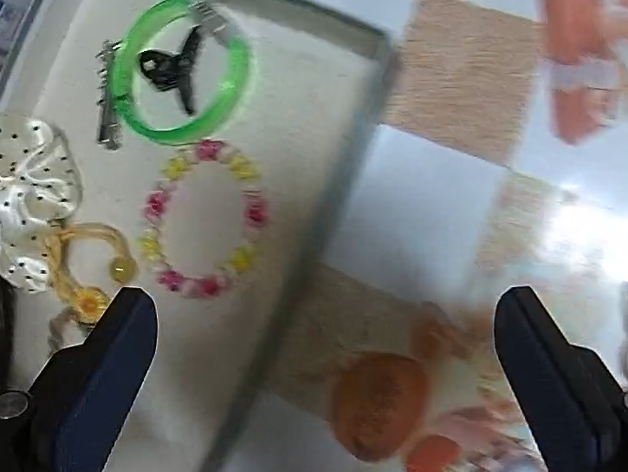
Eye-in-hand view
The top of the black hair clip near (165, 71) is 2.4 cm above the tabletop.
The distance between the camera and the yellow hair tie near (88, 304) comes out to 25.5 cm.
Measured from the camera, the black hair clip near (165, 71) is 24.8 cm away.
